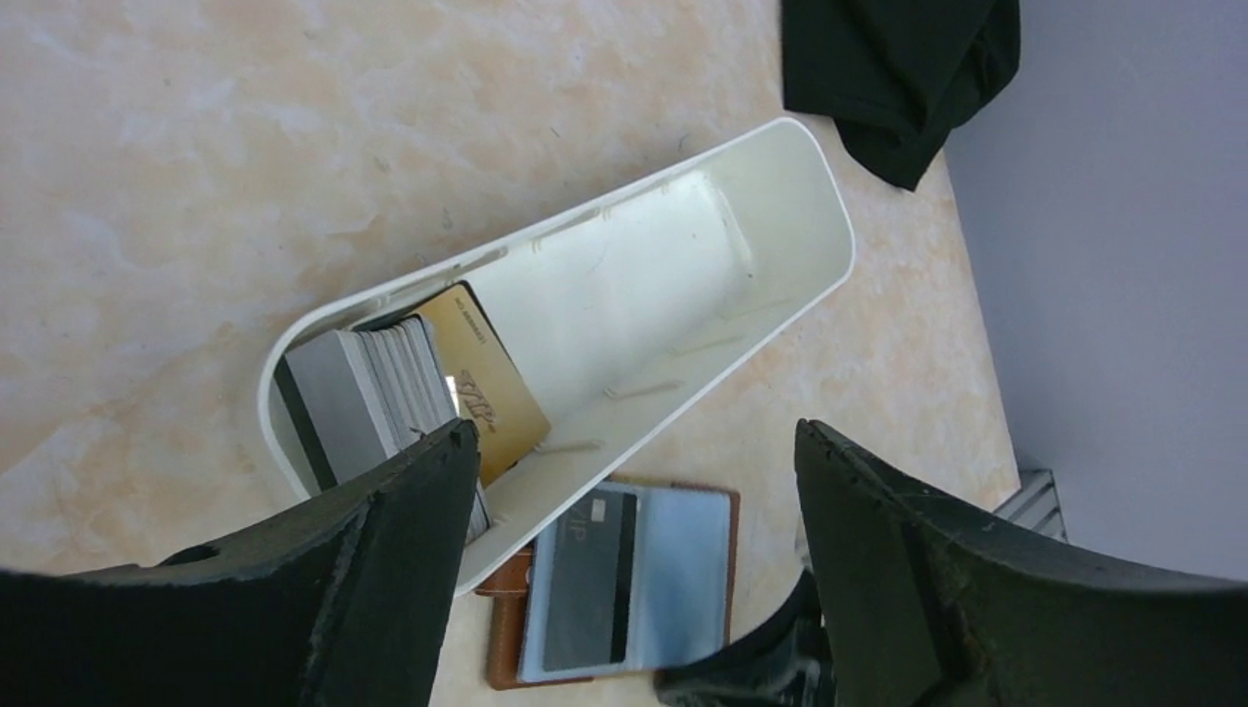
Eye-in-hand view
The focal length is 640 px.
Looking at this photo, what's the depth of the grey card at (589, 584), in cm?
31.7 centimetres
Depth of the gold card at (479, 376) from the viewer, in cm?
30.4 centimetres
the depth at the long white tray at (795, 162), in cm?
39.6 centimetres
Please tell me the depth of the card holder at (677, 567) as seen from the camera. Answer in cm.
35.7 centimetres
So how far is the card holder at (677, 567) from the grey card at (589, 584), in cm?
6.2 centimetres
